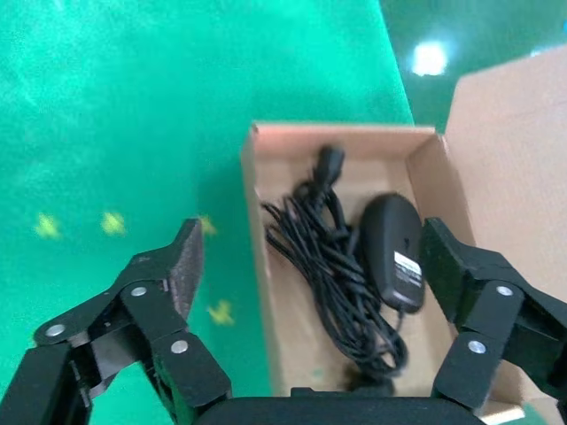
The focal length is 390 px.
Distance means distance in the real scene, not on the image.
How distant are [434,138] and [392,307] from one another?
16.3cm

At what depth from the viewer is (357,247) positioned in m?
0.334

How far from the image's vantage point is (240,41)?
397 millimetres

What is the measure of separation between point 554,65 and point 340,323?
0.284 meters

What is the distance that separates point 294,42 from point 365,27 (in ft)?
0.348

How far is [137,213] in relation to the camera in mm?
304

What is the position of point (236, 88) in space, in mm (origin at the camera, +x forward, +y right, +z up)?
(377, -45, 121)

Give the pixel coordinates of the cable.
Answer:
[324,256]

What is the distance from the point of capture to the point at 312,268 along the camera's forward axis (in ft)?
1.038

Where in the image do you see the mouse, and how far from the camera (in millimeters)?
(394, 251), 327 millimeters

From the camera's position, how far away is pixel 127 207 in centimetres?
30.2

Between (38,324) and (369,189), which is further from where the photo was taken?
(369,189)

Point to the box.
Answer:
(254, 194)

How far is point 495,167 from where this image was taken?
1.071 ft

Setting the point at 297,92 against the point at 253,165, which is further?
the point at 297,92

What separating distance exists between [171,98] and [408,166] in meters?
0.242

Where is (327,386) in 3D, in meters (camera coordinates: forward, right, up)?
(0.306, 0.035, -0.139)

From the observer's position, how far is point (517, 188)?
12.46 inches

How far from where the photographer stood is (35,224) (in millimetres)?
276

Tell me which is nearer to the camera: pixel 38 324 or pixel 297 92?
pixel 38 324
